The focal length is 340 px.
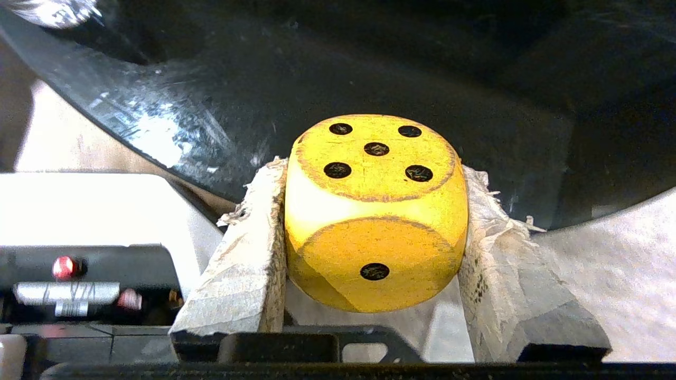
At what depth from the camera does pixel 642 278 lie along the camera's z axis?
733mm

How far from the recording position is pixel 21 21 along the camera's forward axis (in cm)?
27.5

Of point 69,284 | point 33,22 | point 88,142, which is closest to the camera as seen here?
point 33,22

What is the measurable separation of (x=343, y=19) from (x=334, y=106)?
0.255 ft

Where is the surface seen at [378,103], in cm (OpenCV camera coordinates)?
(3.4, -7.8, 30.2)

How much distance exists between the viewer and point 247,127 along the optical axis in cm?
28.5

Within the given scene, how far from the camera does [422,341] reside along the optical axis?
693mm

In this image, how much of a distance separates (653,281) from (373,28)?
85.4 centimetres

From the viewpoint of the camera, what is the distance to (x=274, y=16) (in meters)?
0.30

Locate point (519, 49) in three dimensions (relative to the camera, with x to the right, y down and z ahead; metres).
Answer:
(0.165, -0.130, 0.310)

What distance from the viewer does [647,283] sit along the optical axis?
0.73 m

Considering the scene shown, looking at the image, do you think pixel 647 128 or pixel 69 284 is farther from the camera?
pixel 69 284

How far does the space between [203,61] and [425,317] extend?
2.047 ft

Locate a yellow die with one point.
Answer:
(375, 211)

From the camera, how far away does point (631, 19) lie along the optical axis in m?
0.30

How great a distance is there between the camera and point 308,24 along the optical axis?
300 millimetres

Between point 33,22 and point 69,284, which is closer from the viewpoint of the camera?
point 33,22

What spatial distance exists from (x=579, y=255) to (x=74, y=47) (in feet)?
2.96
